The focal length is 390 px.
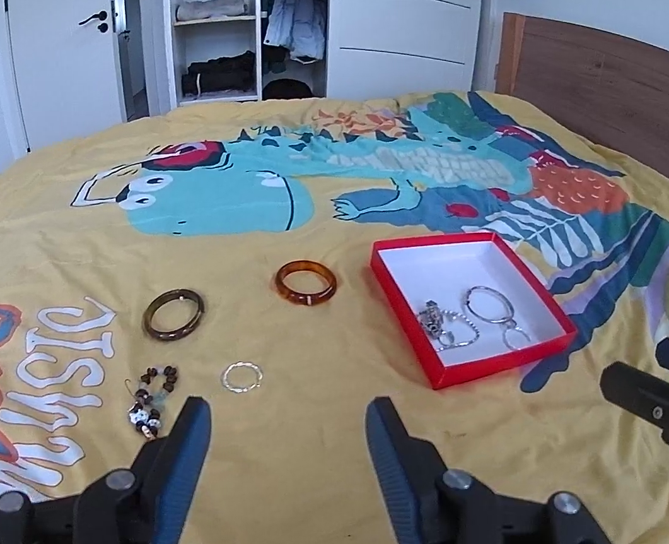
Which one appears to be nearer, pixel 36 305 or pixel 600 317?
pixel 36 305

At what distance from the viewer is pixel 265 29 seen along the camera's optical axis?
1416 millimetres

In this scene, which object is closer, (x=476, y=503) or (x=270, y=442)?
(x=476, y=503)

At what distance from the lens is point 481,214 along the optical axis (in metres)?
0.67

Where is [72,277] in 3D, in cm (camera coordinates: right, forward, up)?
(-35.4, 44.0, -0.2)

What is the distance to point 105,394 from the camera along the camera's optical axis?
1.029 ft

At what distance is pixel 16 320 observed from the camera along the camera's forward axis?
365 mm

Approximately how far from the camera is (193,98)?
1530mm

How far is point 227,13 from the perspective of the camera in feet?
4.42

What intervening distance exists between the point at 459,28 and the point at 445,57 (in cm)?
17.4

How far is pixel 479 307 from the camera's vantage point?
0.47 meters

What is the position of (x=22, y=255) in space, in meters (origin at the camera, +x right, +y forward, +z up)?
(-0.495, 0.473, 0.039)

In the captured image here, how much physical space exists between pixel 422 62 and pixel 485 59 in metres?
0.34

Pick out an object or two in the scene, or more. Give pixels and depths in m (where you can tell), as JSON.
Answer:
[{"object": "wooden headboard", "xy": [642, 94]}, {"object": "dark olive bangle", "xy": [169, 334]}, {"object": "yellow bedspread", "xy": [43, 271], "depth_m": 0.443}, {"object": "red box", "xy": [503, 362], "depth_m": 0.372}, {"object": "open wardrobe", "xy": [251, 5], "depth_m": 1.376}, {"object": "thin silver ring bracelet", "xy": [227, 379]}]

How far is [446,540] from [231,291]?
16.64 inches

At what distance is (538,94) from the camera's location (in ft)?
4.14

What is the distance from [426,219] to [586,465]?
445mm

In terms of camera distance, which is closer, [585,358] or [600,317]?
[585,358]
